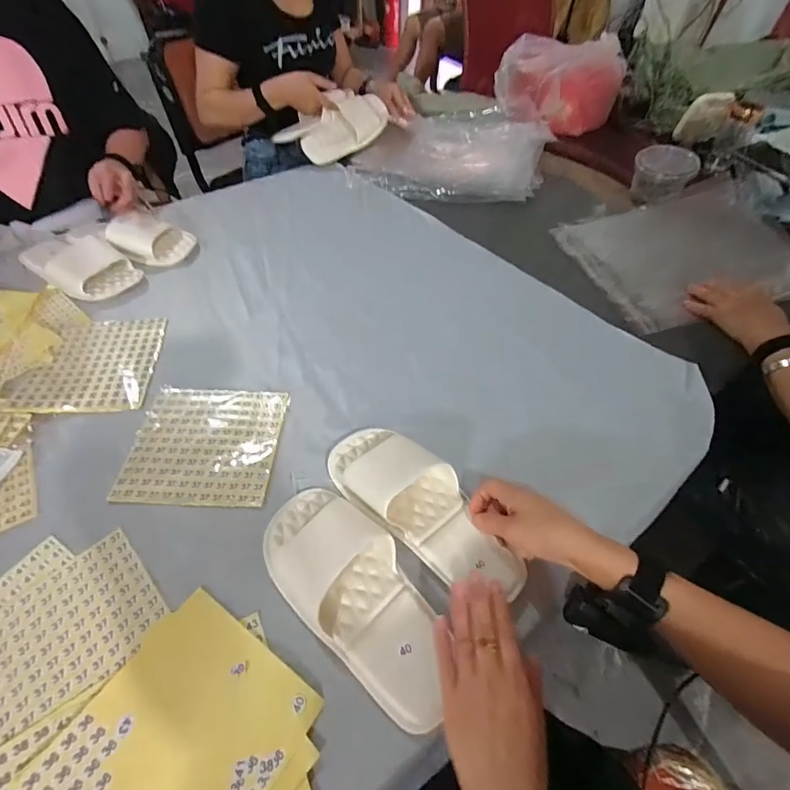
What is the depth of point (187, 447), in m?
0.501
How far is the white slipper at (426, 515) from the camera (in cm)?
43.7
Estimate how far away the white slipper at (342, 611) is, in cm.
38.9
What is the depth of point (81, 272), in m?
0.673
